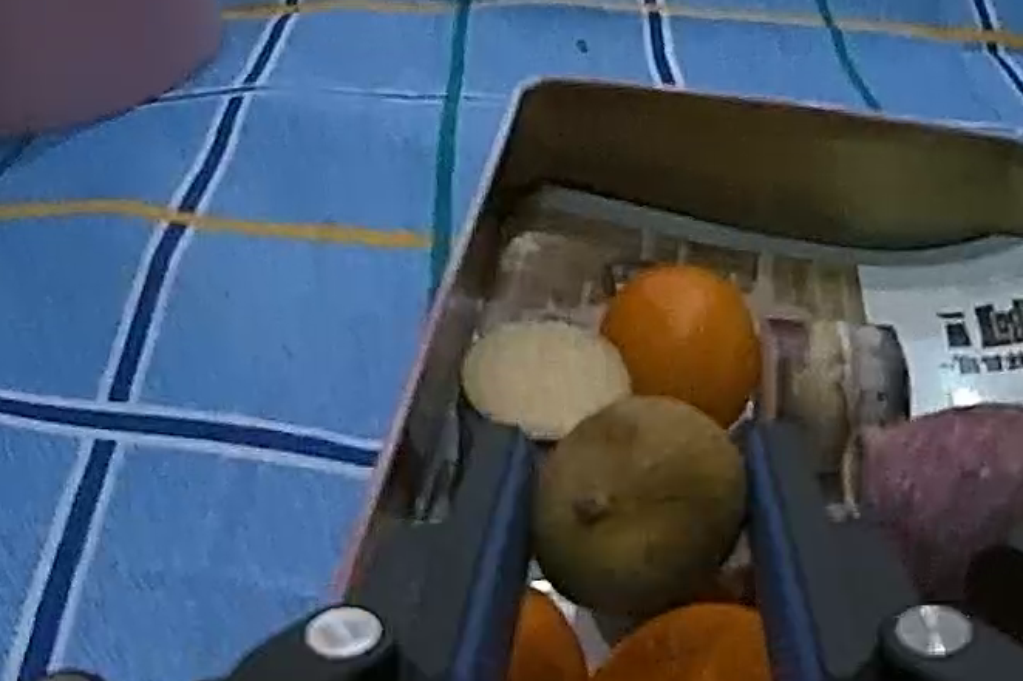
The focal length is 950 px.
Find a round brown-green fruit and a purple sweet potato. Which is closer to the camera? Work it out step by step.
Round brown-green fruit: at (638, 524), depth ~ 10.3 cm
Purple sweet potato: at (952, 474), depth ~ 14.3 cm
Compare the depths: 10.3 < 14.3
Answer: round brown-green fruit
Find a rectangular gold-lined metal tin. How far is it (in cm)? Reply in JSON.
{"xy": [798, 127], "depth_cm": 24.6}
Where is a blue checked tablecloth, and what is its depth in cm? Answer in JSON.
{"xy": [48, 274], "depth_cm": 21.9}
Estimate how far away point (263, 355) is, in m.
0.207
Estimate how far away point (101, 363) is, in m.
0.196
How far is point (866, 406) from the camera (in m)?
0.177
